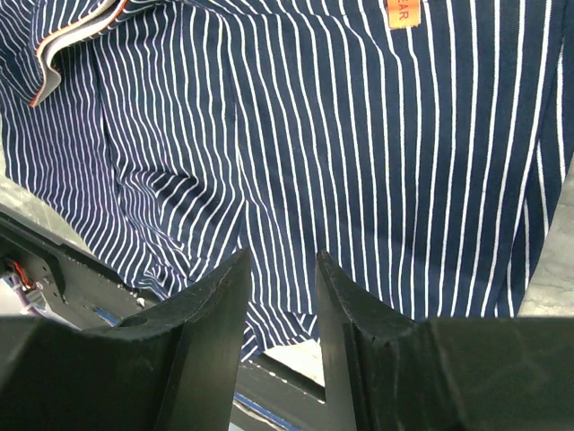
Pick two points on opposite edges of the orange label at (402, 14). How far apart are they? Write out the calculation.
Actual span ≈ 1.0 cm
Endpoints: (388, 14), (420, 14)
Apparent span = 420 - 388 = 32 px
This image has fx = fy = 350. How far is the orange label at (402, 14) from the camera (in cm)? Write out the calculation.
Distance = focal length * actual span / apparent span = 350 * 1.0 / 32 = 10.9 cm
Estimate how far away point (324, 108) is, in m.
0.148
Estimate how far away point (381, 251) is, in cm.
16.9
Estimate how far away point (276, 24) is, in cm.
13.9
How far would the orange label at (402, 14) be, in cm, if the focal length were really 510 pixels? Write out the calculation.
Distance = focal length * actual span / apparent span = 510 * 1.0 / 32 = 15.9 cm
